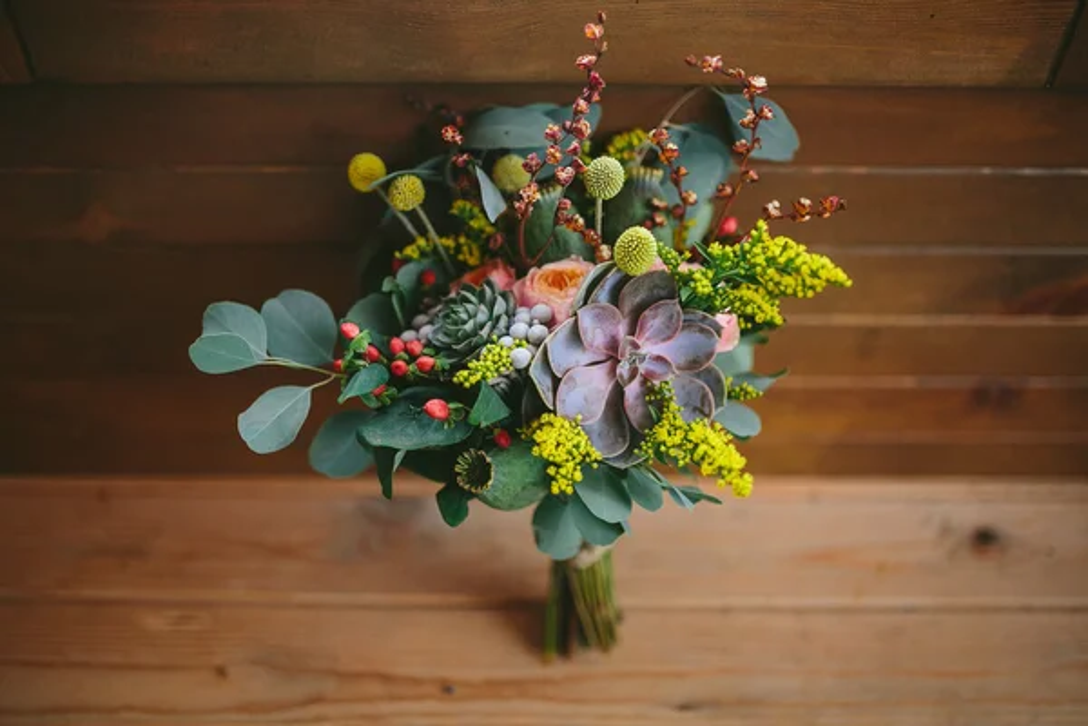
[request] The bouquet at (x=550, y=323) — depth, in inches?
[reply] 29.8 in.
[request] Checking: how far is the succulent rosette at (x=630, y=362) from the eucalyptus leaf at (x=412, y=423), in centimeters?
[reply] 13.0 cm.
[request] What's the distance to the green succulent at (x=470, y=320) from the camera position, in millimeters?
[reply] 729 mm.
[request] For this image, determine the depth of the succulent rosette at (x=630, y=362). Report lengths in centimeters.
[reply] 72.9 cm.
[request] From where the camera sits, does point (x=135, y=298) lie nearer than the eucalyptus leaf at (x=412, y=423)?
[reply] No.
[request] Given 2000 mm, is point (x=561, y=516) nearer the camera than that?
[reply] Yes.
